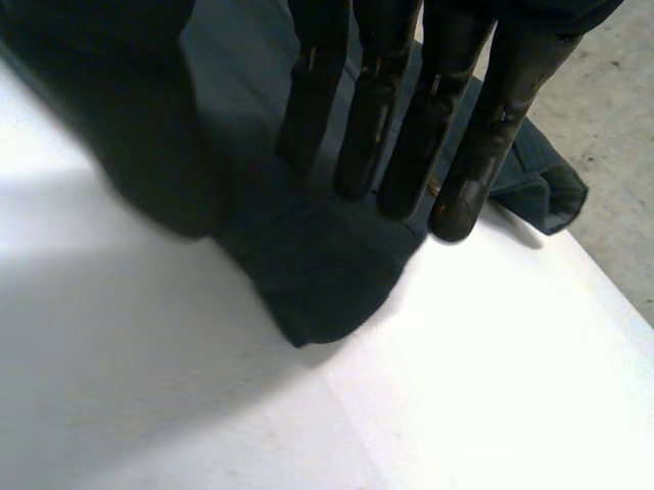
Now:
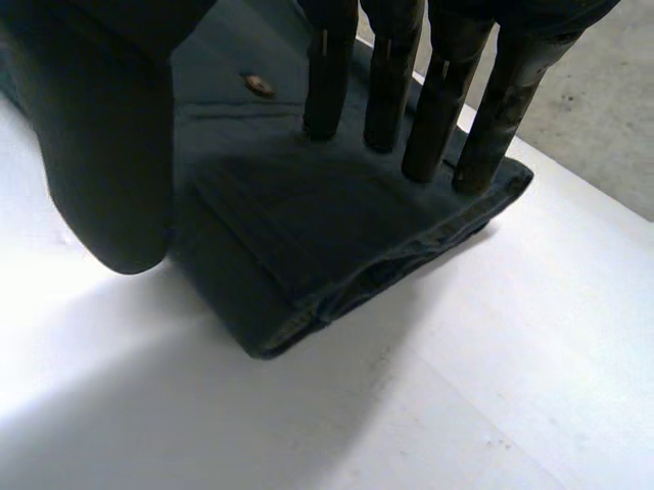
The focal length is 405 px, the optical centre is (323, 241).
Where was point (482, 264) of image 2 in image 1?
[437, 288]
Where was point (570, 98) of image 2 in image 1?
[590, 159]
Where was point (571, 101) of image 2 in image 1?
[590, 162]
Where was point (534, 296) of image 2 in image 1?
[484, 340]
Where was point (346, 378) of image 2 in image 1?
[200, 360]
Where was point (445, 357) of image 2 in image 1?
[346, 374]
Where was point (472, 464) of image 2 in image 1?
out of view
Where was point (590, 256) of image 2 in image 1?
[561, 319]
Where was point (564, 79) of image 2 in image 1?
[590, 138]
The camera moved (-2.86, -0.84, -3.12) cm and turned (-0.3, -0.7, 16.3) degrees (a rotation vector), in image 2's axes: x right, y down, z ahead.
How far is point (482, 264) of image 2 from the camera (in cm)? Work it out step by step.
In image 1: (437, 288)
Lens distortion: small
Without the rotation = (437, 288) rotated by (0.3, 0.7, -16.3) degrees = (451, 251)
Parallax in x = 451 - 482 = -31 px
Pixels from centre = 451 - 323 = 128 px
Depth = (focal length * move right - pixels from centre * move ahead) / parallax = (405 * (-2.86) - 128 * (-3.12)) / (-31) = (-1158.3 - (-399.36)) / (-31) = -758.94 / (-31) = 24.5 cm
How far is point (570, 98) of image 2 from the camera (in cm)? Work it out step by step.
In image 1: (590, 159)
Lens distortion: small
Without the rotation = (590, 159) rotated by (0.3, 0.7, -16.3) degrees = (563, 83)
Parallax in y = 83 - 98 = -15 px
Pixels from centre = 83 - 241 = -158 px
Depth = (focal length * move down - pixels from centre * move ahead) / parallax = (405 * (-0.84) - (-158) * (-3.12)) / (-15) = (-340.2 - 492.96) / (-15) = -833.16 / (-15) = 55.5 cm
